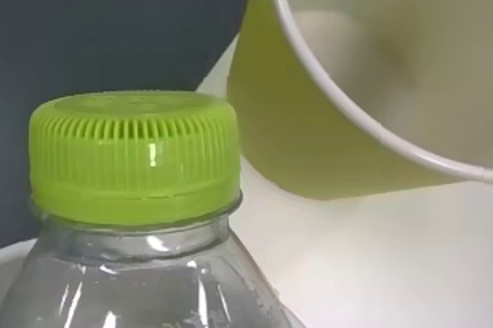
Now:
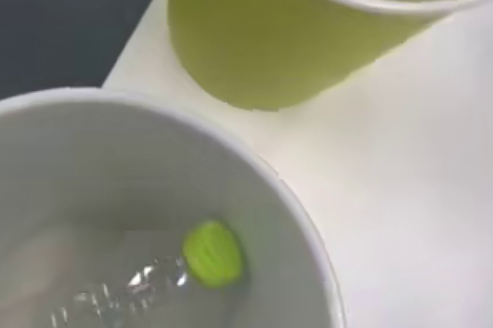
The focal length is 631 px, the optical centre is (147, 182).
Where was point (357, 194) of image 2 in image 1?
[399, 298]
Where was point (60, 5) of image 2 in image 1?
[118, 24]
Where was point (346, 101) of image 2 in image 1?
[401, 197]
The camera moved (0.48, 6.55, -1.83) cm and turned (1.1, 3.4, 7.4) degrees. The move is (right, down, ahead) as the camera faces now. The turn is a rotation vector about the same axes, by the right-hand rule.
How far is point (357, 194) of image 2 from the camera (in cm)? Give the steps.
Match in image 1: (399, 298)
Lens distortion: small
Corrected for the turn = (399, 298) rotated by (-1.1, -3.4, -7.4) degrees = (371, 277)
Parallax in y = 277 - 194 = 83 px
Pixels from centre = 277 - 182 = 95 px
Depth = (focal length * move down - pixels from centre * move ahead) / parallax = (631 * 6.55 - 95 * (-1.83)) / 83 = (4133.05 - (-173.85)) / 83 = 4306.9 / 83 = 51.9 cm
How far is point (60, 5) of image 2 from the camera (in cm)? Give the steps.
Match in image 1: (118, 24)
Lens distortion: small
Corrected for the turn = (118, 24) rotated by (-1.1, -3.4, -7.4) degrees = (61, 43)
Parallax in y = 43 - 5 = 38 px
Pixels from centre = 43 - 182 = -139 px
Depth = (focal length * move down - pixels from centre * move ahead) / parallax = (631 * 6.55 - (-139) * (-1.83)) / 38 = (4133.05 - 254.37) / 38 = 3878.68 / 38 = 102.1 cm
